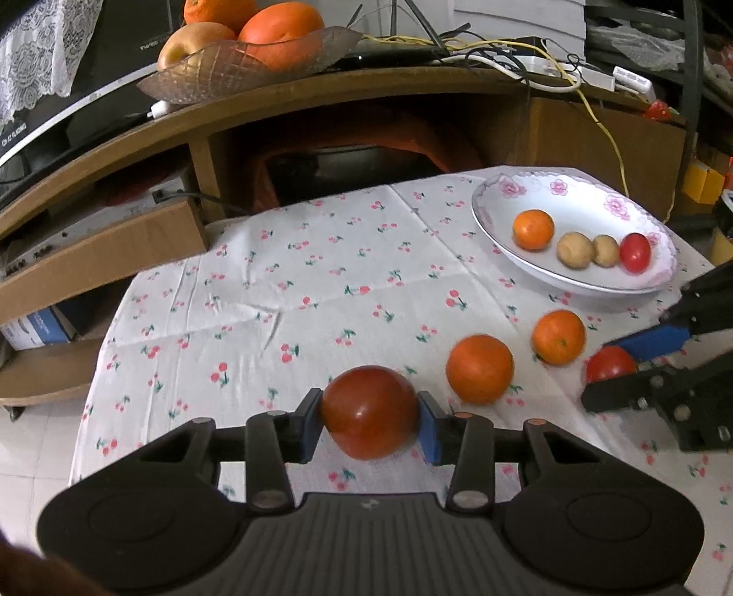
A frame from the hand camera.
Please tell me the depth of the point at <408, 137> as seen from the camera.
37.2 cm
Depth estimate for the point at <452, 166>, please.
44.3 cm
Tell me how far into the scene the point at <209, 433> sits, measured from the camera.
8.1 cm
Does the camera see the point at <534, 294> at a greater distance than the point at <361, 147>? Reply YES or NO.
NO
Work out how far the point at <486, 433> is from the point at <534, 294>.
15.9 cm
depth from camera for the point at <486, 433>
9.1 cm
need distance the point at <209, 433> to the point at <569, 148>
52.6 cm
